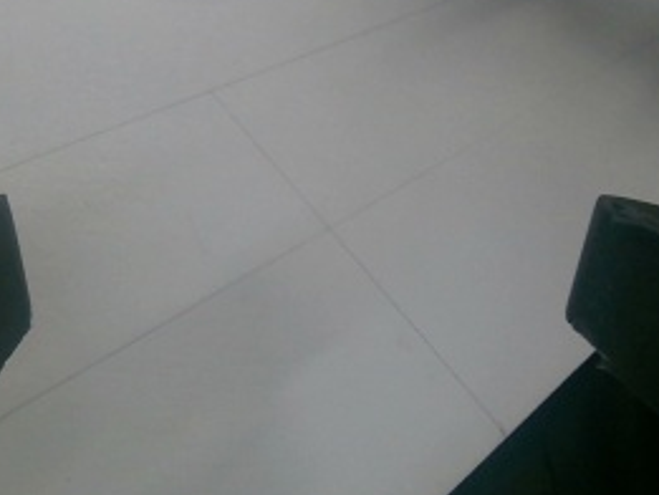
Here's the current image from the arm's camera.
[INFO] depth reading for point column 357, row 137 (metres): 0.277
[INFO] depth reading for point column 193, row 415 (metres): 0.185
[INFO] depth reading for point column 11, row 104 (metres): 0.230
